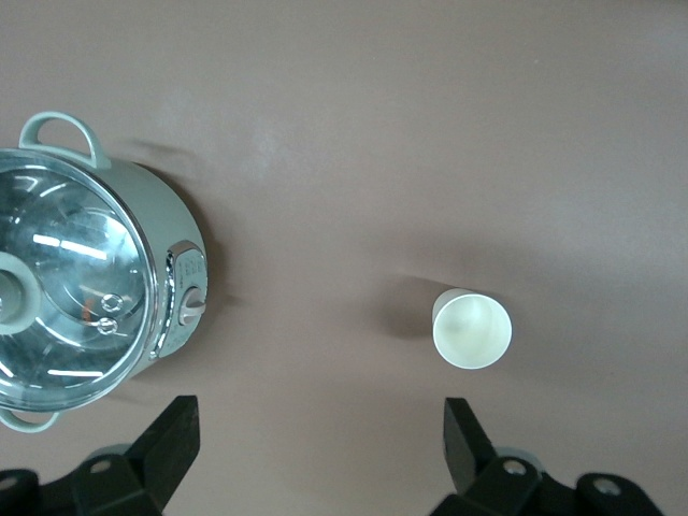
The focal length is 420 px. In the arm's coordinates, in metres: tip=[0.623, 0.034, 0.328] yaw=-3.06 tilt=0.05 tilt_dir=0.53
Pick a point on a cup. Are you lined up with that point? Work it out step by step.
Cup: pixel (471, 325)
Where the gripper would land: (350, 284)
Gap right in the picture: about 0.138 m
Gap up in the picture: about -0.046 m
Picture right, in the arm's axes = (cos(yaw), sin(yaw)) = (cos(-3.06), sin(-3.06)) = (-0.997, -0.082)
Picture up, in the arm's axes = (-sin(yaw), cos(yaw)) = (0.082, -0.997)
Move = gap right * picture right + gap up * picture up = 0.138 * (-0.997, -0.082) + (-0.046) * (0.082, -0.997) = (-0.141, 0.035) m
Goal = tip + move = (0.623, 0.034) + (-0.141, 0.035) = (0.482, 0.069) m
Distance to move = sqrt((-0.141)^2 + 0.035^2) = 0.145 m
Lined up (within 0.02 m)? 0.145 >= 0.02, so no
